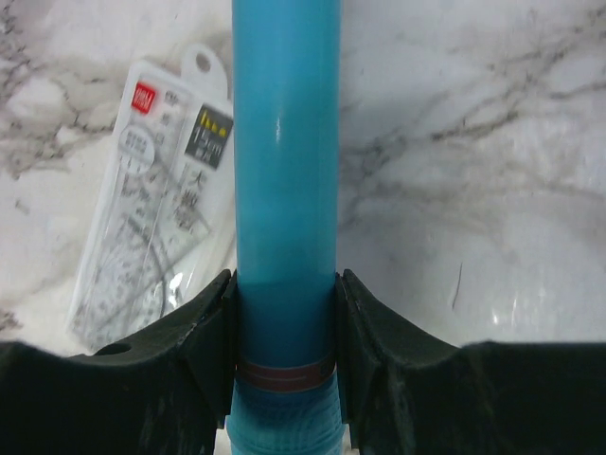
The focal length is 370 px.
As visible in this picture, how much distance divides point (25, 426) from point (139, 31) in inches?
7.46

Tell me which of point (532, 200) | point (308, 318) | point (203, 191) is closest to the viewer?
point (308, 318)

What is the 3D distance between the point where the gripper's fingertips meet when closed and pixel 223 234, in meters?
0.05

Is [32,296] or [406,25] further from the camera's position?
[32,296]

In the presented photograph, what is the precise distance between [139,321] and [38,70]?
0.487ft

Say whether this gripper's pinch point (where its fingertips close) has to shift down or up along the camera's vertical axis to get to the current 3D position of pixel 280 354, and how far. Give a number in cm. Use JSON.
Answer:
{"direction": "down", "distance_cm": 1.8}

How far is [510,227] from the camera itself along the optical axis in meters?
0.14

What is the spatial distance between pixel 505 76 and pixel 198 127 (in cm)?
12.7

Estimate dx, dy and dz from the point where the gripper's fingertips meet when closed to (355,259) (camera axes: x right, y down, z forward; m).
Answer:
(0.027, -0.007, 0.013)

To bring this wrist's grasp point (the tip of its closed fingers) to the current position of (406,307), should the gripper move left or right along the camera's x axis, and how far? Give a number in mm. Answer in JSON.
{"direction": "right", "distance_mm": 49}

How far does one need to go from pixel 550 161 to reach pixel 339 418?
11.6 cm

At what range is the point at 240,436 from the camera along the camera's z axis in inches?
4.59

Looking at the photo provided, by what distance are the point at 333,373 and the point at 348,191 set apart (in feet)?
0.24

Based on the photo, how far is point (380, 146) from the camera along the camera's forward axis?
15.0cm

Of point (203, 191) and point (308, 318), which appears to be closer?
point (308, 318)

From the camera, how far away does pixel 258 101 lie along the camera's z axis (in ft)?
0.35

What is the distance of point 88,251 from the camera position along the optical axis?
211mm

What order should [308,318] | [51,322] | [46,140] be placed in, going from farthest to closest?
[51,322] > [46,140] > [308,318]

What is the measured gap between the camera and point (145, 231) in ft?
0.63

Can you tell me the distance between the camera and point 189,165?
6.93 inches

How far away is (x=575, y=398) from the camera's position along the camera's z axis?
3.2 cm

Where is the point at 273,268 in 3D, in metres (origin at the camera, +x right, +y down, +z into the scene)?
(-0.010, 0.011, 0.111)

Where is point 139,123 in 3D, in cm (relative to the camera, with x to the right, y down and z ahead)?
(-8.2, -5.2, 18.2)

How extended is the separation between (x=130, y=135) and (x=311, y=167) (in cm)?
12.0

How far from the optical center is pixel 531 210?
13.6 centimetres

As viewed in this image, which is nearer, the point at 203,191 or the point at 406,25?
the point at 406,25

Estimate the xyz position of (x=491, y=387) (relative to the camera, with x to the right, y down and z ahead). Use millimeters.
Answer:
(16, 14, 33)
